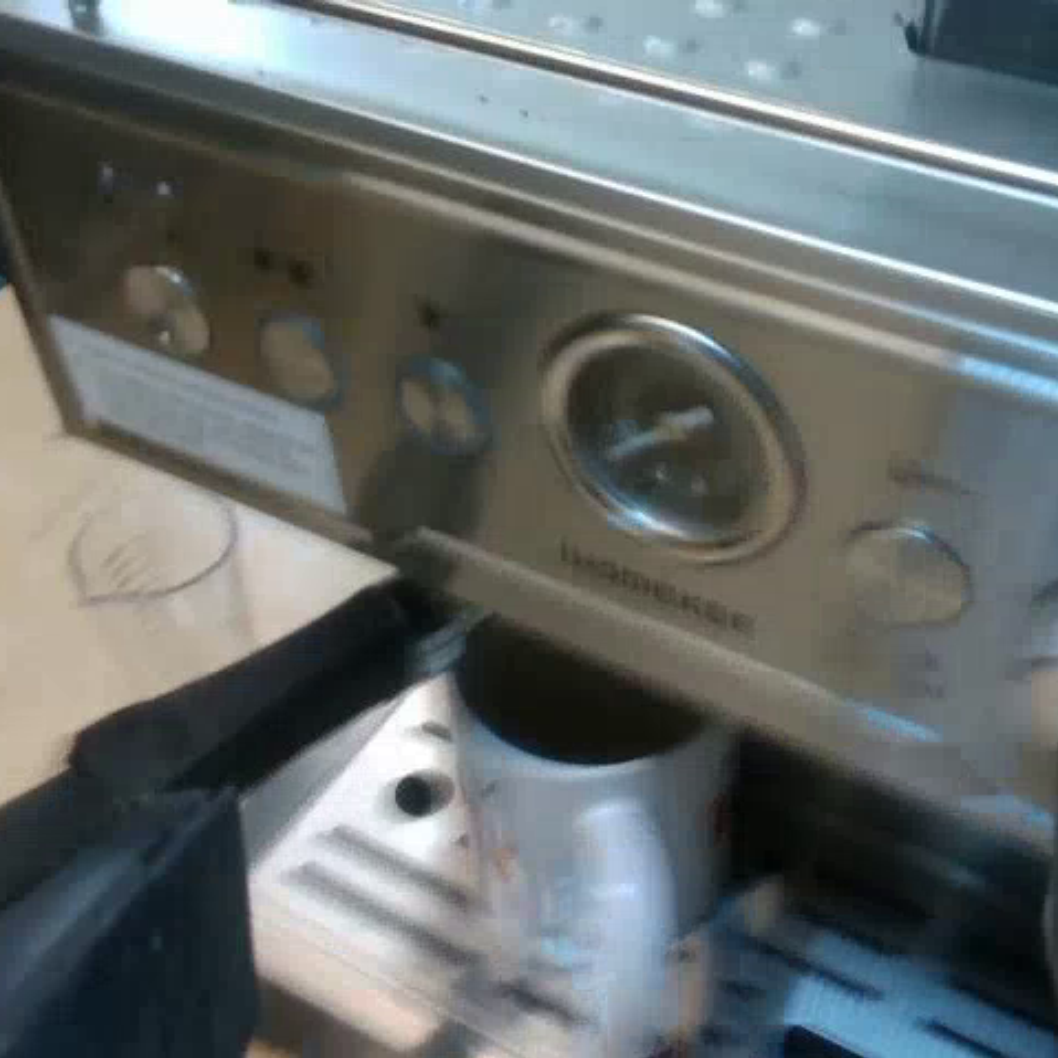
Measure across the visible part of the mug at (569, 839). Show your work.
Actual size ≈ 7.6 cm
Endpoints: (473, 839), (725, 839)
Size in pixels = 725 − 473 = 252 px
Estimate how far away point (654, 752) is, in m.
0.37
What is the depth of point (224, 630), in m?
0.49
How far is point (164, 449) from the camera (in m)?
0.29
